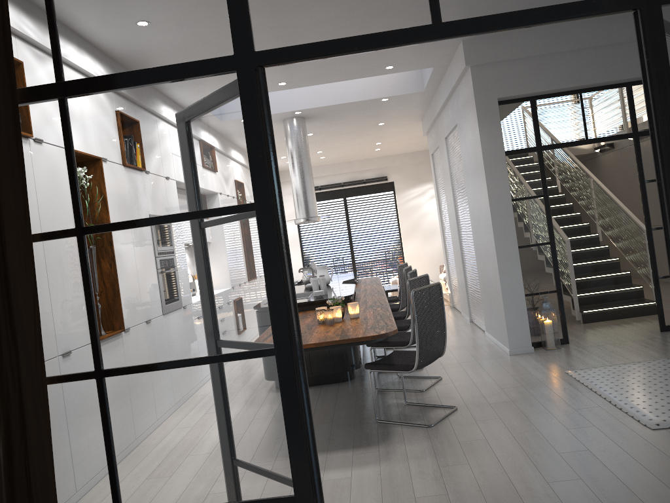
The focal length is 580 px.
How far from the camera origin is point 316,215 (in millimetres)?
8717

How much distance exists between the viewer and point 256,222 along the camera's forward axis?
2042 millimetres

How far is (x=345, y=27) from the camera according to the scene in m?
2.03

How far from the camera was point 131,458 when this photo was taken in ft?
6.78

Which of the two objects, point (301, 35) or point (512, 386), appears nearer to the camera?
point (301, 35)

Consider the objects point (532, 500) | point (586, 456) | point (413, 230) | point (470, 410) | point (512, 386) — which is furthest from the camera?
point (413, 230)

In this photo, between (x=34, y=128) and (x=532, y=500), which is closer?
(x=34, y=128)

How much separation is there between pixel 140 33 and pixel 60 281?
93 centimetres

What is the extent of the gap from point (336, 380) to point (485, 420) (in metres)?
2.01

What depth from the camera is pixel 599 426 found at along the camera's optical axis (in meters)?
3.82

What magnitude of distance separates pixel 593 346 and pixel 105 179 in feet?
17.8

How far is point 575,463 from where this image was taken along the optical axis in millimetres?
3329

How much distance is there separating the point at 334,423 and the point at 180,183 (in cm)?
314

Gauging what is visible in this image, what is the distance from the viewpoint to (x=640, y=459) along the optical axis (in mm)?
3266

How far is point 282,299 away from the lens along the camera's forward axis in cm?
203

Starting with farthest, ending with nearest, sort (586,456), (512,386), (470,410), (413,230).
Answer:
1. (413,230)
2. (512,386)
3. (470,410)
4. (586,456)

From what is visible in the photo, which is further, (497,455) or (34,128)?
(497,455)

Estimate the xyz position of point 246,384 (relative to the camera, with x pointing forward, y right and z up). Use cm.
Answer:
(204, -31, -52)

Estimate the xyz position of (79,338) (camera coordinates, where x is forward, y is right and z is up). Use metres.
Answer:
(2.08, -0.91, -0.37)

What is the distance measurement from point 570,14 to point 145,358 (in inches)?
74.7

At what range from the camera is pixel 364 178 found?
573 inches

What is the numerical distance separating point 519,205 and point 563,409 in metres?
2.62

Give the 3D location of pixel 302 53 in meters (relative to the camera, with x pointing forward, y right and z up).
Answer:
(2.02, -0.11, 0.64)
